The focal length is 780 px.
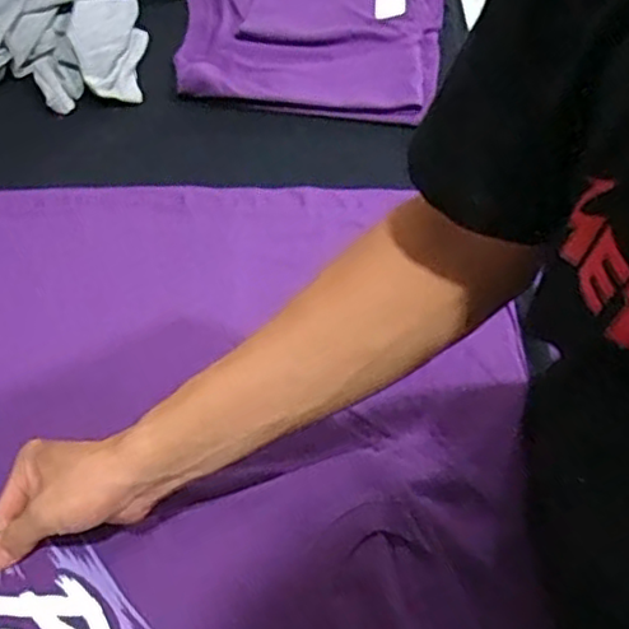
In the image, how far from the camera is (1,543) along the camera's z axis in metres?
0.509

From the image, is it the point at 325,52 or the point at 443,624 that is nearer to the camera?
the point at 443,624

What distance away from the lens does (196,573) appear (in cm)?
54.8

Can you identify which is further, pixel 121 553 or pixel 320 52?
pixel 320 52

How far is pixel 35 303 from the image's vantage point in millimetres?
681

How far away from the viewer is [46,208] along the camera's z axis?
2.438ft

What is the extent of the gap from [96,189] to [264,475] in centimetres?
35.0

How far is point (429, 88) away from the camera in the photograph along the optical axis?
0.898 m

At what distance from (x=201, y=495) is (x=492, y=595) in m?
0.214

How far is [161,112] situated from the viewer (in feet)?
2.779

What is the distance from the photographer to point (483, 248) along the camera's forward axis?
0.487 m

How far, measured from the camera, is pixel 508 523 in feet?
1.979

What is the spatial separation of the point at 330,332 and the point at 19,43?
1.952 feet

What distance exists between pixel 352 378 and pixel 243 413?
0.236 feet

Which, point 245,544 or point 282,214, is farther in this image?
point 282,214

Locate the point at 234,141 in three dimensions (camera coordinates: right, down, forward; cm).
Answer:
(-8.8, -18.6, 83.9)

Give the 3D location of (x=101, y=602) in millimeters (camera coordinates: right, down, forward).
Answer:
(-146, 198, 515)

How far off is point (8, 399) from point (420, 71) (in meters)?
0.576

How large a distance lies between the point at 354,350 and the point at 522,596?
0.220 meters

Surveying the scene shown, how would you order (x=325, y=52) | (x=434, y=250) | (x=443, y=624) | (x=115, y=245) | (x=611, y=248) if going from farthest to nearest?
1. (x=325, y=52)
2. (x=115, y=245)
3. (x=443, y=624)
4. (x=434, y=250)
5. (x=611, y=248)

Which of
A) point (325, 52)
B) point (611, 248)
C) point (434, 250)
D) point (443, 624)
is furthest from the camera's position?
point (325, 52)

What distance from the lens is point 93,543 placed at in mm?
535

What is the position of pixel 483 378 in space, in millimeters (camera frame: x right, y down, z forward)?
(135, 53, 682)
